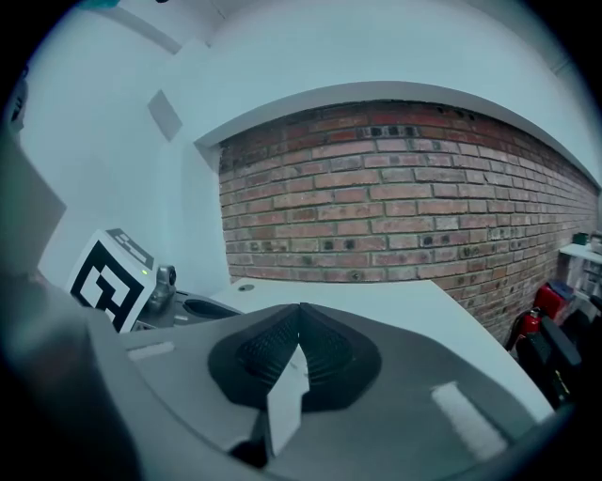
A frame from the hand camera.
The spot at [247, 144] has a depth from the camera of 22.8 in.
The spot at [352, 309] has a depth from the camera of 14.2 in.
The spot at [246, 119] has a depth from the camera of 17.6 in.
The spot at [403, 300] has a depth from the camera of 13.8 in.
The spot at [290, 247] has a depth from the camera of 22.6 in.
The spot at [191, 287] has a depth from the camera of 20.1 in.
